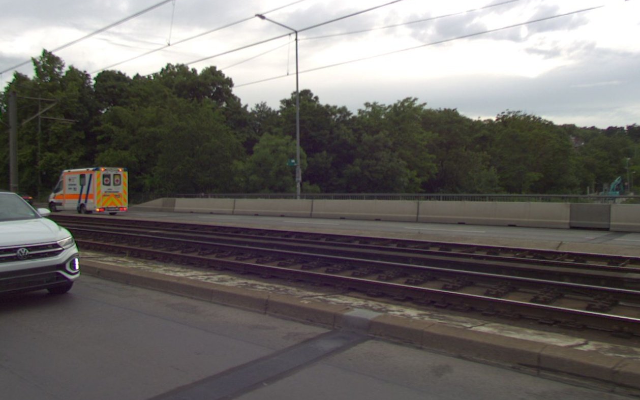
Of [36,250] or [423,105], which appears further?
[423,105]

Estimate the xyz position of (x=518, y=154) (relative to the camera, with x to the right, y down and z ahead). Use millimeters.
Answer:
(28899, -6446, 74929)

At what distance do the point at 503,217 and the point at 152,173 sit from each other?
114 ft

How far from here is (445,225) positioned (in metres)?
20.6

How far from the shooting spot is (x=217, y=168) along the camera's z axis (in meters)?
41.0

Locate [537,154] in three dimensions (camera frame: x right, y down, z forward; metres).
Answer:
(31.55, -6.49, 74.82)

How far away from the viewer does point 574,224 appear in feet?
59.5

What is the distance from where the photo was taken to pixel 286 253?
1065cm

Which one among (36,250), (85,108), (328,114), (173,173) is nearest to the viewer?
(36,250)

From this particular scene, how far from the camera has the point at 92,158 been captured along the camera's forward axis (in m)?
52.8

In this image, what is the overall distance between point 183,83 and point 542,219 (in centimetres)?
4823

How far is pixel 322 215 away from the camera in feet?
83.4

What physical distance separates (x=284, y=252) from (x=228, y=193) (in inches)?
1126

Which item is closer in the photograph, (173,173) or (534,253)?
(534,253)

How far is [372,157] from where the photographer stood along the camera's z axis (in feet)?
145

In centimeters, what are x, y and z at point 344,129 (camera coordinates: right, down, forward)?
(210, -596, 4391)

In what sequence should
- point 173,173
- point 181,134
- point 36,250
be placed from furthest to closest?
point 173,173 > point 181,134 > point 36,250

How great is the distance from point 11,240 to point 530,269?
802 cm

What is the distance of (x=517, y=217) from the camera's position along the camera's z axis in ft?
63.8

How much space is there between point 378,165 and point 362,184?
2327mm

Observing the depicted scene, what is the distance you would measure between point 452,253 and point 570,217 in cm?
975

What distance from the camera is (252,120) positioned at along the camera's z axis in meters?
60.3

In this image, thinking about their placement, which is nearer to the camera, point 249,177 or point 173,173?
point 249,177
